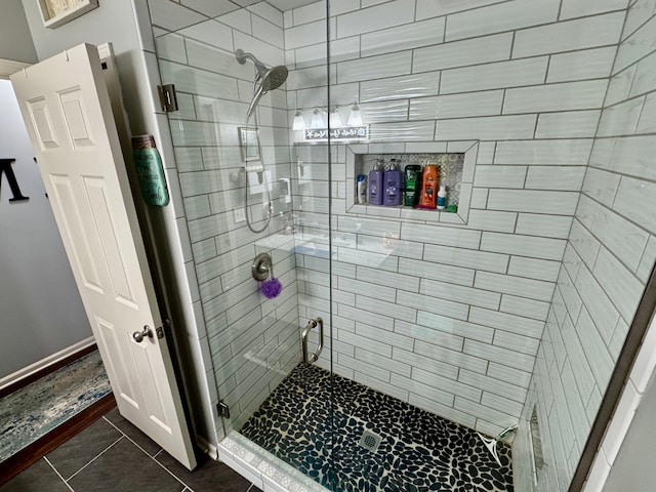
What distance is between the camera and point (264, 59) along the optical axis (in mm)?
1531

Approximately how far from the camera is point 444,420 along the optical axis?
1.80 metres

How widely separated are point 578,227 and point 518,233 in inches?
9.0

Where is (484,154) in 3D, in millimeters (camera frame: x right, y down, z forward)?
(726, -426, 1318)

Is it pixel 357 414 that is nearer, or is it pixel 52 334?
pixel 357 414

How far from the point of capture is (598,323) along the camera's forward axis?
0.80 metres

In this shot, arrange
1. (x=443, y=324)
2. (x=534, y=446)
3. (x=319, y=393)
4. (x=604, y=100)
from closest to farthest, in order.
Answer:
(x=604, y=100) → (x=534, y=446) → (x=443, y=324) → (x=319, y=393)

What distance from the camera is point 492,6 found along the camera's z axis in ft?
3.78

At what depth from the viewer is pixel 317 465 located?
151 centimetres

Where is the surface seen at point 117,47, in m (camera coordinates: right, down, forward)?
(-0.77, -0.73, 1.04)

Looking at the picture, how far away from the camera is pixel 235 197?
1514mm

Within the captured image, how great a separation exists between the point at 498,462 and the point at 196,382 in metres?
1.69

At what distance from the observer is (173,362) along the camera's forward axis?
4.74 feet

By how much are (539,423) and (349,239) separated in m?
1.27

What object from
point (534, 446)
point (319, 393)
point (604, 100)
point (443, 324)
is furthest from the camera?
point (319, 393)

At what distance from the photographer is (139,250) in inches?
45.2

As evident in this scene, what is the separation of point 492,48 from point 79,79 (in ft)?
5.23

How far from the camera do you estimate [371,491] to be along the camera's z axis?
57.4 inches

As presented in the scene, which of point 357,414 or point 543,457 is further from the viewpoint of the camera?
point 357,414

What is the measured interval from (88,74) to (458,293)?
185cm

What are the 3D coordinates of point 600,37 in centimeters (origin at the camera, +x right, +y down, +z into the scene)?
(98, -75, 102)

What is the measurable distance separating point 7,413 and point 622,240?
129 inches

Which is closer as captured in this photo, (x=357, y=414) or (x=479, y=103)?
(x=479, y=103)
